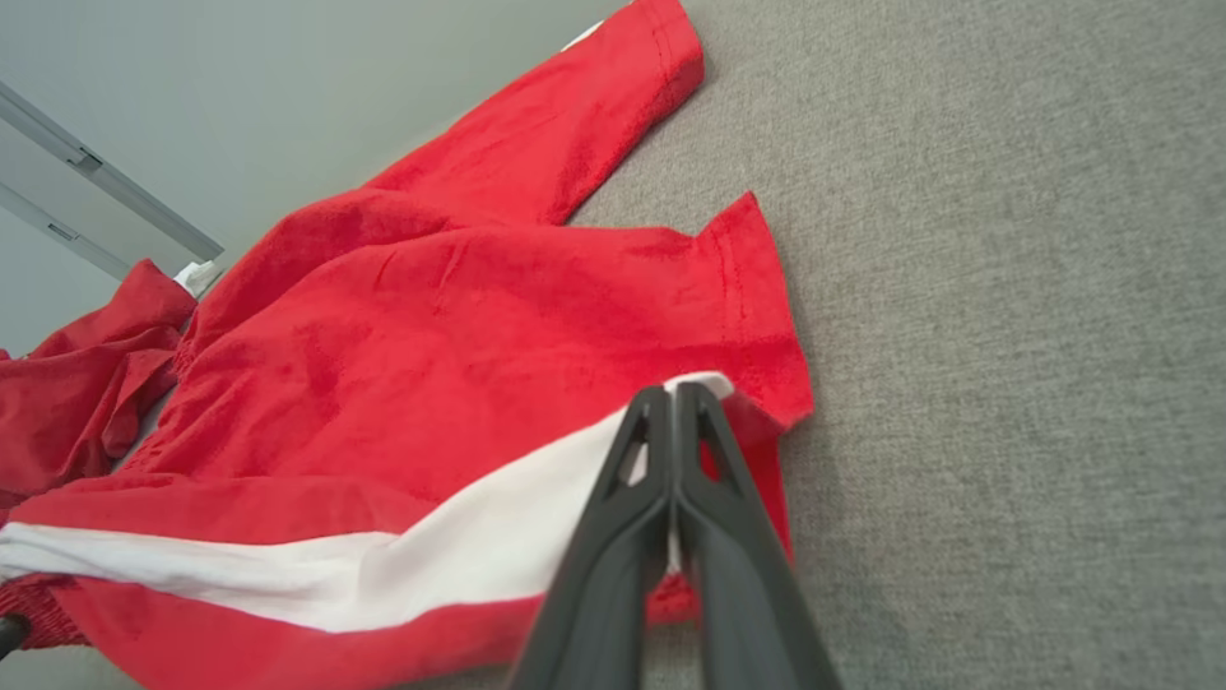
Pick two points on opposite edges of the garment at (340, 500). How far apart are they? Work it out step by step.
Real span ≈ 23.5 cm
Endpoints: (102, 651), (767, 233)
Span in the image = √((767 - 102)² + (651 - 233)²) = 785 px
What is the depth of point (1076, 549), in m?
0.108
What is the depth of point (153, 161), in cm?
84.7
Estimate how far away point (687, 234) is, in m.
0.203
